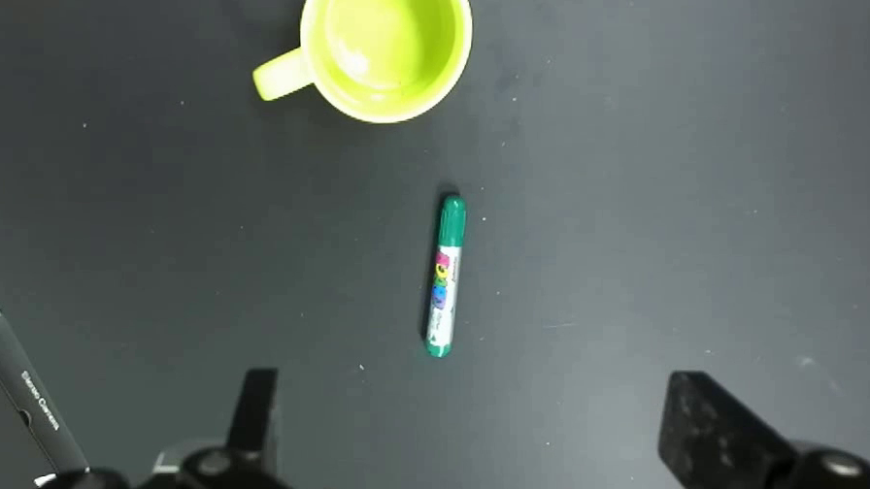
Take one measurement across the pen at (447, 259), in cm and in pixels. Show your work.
Actual span ≈ 11.9 cm
Opposite edges: (437, 356), (455, 195)
Span in the image = √((455 − 437)² + (356 − 195)²) = 162 px
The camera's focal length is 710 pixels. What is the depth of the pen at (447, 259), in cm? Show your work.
Depth = focal length × actual span ÷ span in the image = 710 × 11.9 ÷ 162 = 52.2 cm
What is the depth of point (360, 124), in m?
0.473
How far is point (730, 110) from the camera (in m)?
0.459
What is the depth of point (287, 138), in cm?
48.0
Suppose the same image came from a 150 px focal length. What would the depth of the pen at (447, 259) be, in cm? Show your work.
Depth = focal length × actual span ÷ span in the image = 150 × 11.9 ÷ 162 = 11.0 cm
